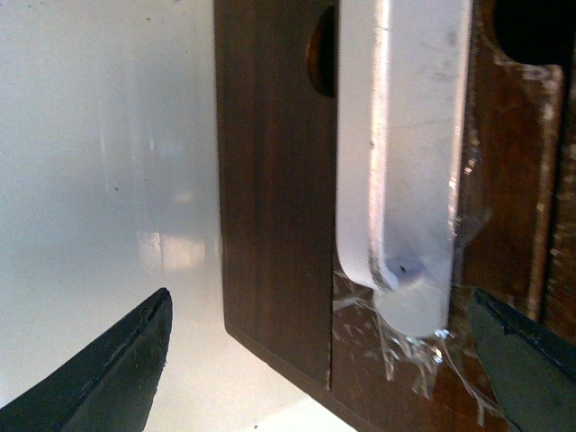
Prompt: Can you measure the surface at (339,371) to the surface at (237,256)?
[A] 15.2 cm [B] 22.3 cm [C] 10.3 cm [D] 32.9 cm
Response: C

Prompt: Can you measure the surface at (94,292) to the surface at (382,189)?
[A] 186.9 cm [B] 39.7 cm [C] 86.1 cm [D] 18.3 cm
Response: D

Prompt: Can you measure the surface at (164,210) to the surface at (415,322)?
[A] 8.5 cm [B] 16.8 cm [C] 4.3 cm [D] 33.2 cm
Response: B

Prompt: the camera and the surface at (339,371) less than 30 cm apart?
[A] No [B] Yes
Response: B

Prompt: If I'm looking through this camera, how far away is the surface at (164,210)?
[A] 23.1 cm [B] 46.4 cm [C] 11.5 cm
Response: A

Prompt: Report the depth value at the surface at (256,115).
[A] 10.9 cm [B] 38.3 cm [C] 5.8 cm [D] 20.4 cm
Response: D

